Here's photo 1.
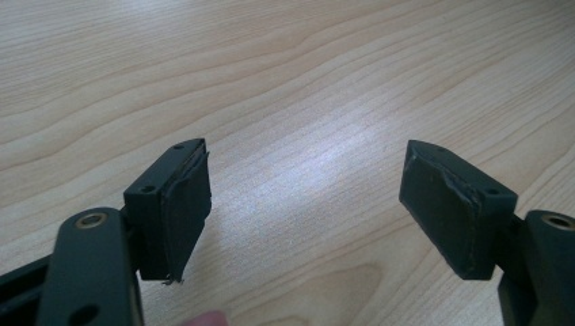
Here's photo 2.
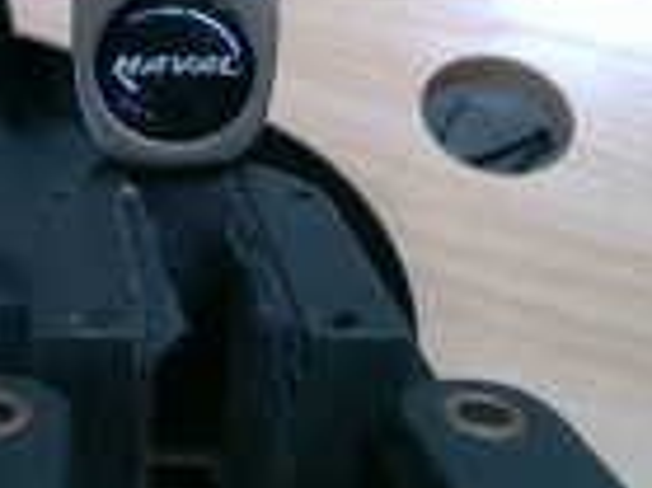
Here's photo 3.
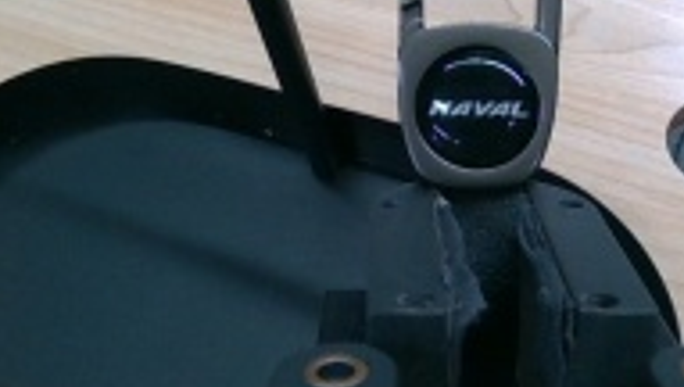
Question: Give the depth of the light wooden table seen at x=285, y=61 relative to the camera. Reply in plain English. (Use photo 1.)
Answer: The light wooden table seen at x=285, y=61 sits 168 millimetres from the camera.

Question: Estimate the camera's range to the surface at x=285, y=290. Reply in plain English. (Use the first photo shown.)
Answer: The surface at x=285, y=290 is at a depth of 113 millimetres.

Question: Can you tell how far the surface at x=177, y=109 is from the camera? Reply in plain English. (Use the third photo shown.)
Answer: Along the camera's viewing axis, the surface at x=177, y=109 is 342 millimetres out.

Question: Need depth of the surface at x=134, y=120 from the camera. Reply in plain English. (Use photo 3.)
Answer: The camera sees the surface at x=134, y=120 at a depth of 347 millimetres.

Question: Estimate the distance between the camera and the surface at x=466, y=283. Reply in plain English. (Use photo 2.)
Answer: From where the picture was taken, the surface at x=466, y=283 is about 326 millimetres away.

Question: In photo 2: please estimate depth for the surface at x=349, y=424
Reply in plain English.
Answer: The z-distance from the camera to the surface at x=349, y=424 is 79 millimetres.

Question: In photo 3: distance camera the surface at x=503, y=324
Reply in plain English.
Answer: The camera's distance to the surface at x=503, y=324 comes out to 88 millimetres.

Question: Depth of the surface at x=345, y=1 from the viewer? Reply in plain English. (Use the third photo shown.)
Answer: The distance between the lens and the surface at x=345, y=1 is 376 millimetres.

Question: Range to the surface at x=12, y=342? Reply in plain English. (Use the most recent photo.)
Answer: The camera is separated from the surface at x=12, y=342 by 298 millimetres.

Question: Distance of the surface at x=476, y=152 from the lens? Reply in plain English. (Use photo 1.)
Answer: Measured from the camera, the surface at x=476, y=152 is 157 millimetres away.

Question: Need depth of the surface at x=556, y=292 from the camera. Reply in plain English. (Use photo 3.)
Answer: By my estimate, the surface at x=556, y=292 is 78 millimetres from the camera.

